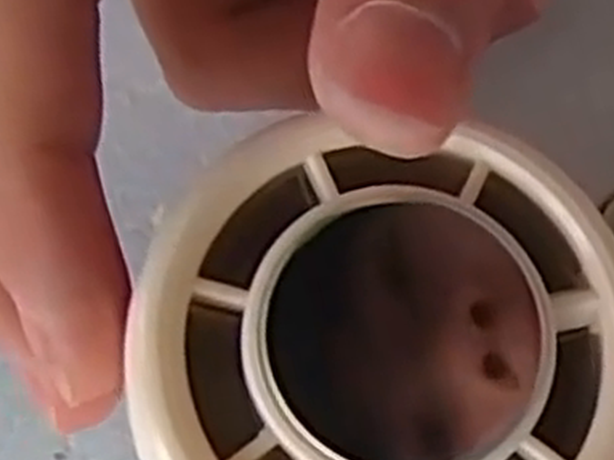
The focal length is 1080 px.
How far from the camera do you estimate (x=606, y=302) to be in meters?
0.116

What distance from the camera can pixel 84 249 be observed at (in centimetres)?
11.5

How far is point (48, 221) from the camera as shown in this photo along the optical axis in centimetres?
11.4

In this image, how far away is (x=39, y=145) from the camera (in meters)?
0.115

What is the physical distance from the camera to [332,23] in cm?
11.3
